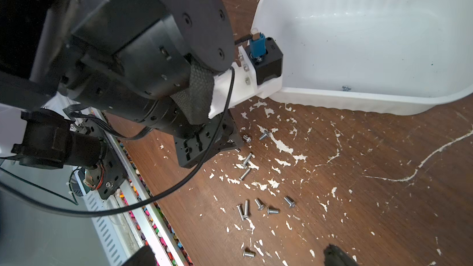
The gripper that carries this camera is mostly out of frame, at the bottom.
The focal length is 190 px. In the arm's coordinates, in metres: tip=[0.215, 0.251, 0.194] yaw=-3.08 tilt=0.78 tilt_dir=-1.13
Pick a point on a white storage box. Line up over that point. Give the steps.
White storage box: at (403, 41)
Where the gripper would land: (285, 221)
Gap right in the image ≈ 0.166 m
Gap up in the image ≈ 0.216 m
Image right, in the arm's axes = (cos(yaw), sin(yaw)) = (cos(-3.08), sin(-3.08)) = (-0.998, -0.062)
Image up, in the arm's axes = (-sin(yaw), cos(yaw)) = (0.062, -0.998)
Move = gap right × image right + gap up × image up = 0.166 × (-0.998, -0.062) + 0.216 × (0.062, -0.998) = (-0.152, -0.226) m
Goal = tip + move = (0.215, 0.251) + (-0.152, -0.226) = (0.063, 0.025) m
Distance to move = √((-0.152)² + (-0.226)²) = 0.272 m
Lined up already (within 0.02 m)? 0.272 ≥ 0.02, so no
